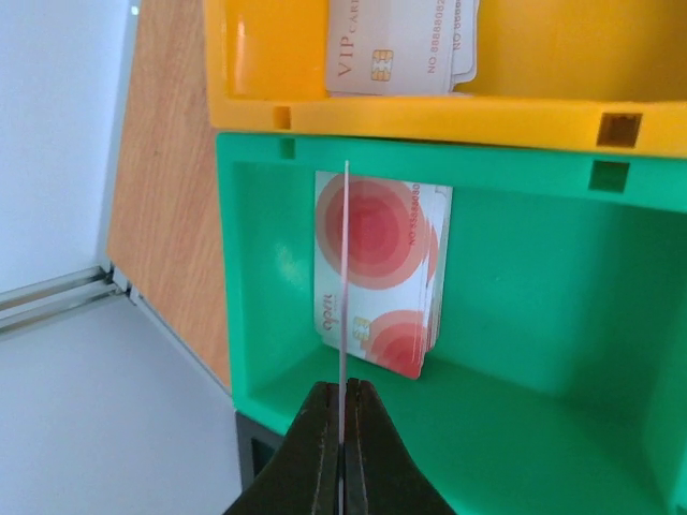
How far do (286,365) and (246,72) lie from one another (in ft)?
0.416

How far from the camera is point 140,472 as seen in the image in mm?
330

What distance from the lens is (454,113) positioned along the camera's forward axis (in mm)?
100

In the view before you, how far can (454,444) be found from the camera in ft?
0.515

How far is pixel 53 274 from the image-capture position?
40.0 cm

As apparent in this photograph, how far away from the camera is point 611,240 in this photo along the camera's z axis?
15.6 cm

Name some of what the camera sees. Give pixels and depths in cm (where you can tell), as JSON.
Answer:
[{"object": "thin credit card", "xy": [346, 279]}, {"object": "green bin", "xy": [537, 429], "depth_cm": 16.5}]

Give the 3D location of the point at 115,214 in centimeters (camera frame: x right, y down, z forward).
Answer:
(-18.9, -3.4, 35.1)

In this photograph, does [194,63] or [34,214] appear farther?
[34,214]

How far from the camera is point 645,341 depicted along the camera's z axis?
157 mm

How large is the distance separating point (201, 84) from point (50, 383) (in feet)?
0.934

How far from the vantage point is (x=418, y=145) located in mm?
109

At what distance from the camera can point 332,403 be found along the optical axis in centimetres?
8.2

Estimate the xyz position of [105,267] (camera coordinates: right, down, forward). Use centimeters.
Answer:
(-24.0, 1.4, 42.7)

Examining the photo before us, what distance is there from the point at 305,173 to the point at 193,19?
0.142m

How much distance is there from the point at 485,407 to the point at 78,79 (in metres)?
0.342

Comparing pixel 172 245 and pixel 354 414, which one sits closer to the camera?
pixel 354 414

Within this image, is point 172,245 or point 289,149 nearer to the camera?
point 289,149
